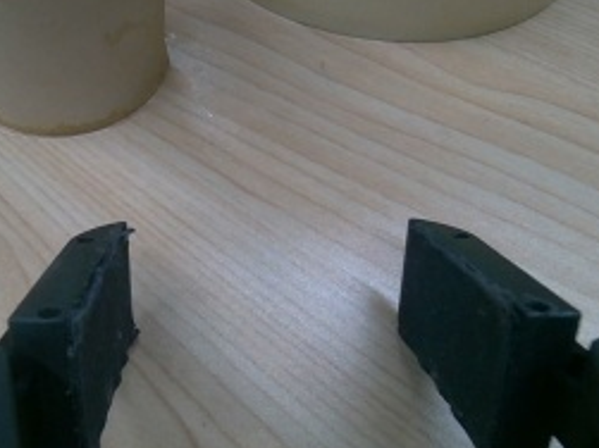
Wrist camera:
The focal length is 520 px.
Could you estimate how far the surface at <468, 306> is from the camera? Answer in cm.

about 7.6 centimeters

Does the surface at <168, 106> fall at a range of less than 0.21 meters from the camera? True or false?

true

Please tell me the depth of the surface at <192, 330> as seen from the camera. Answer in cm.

about 10.5 centimeters

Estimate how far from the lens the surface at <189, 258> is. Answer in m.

about 0.114 meters

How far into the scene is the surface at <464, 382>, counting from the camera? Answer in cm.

about 7.7 centimeters

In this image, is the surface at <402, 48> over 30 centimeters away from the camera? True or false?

false

